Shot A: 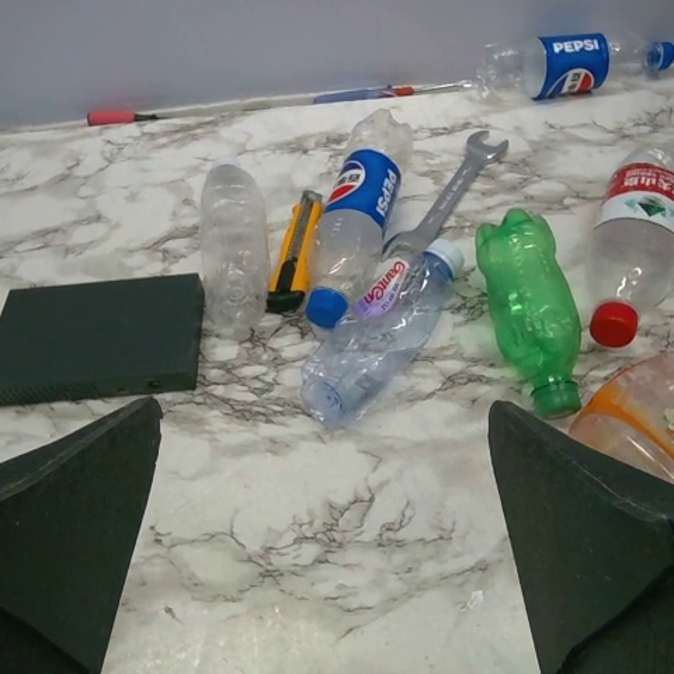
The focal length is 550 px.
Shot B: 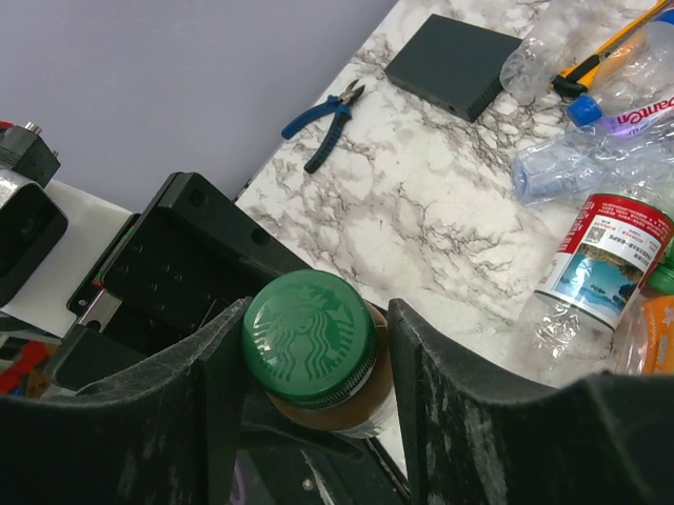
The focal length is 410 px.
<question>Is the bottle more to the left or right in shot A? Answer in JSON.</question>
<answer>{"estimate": "right"}</answer>
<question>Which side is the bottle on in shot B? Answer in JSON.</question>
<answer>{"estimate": "right"}</answer>
